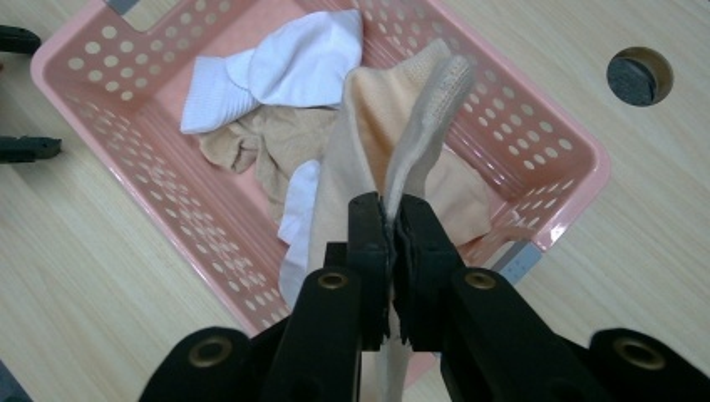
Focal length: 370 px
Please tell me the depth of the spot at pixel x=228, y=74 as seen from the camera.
approx. 11.1 in

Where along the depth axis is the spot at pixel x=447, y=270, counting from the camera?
approx. 3.0 in

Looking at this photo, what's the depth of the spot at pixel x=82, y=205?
approx. 11.8 in

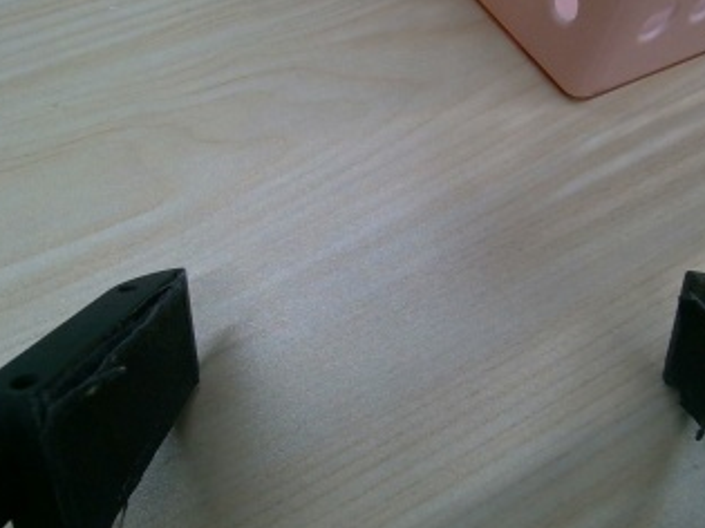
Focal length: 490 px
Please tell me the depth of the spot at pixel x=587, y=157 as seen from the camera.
approx. 4.7 in

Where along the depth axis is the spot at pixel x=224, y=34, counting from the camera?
approx. 5.8 in

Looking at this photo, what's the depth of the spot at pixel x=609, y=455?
approx. 3.5 in

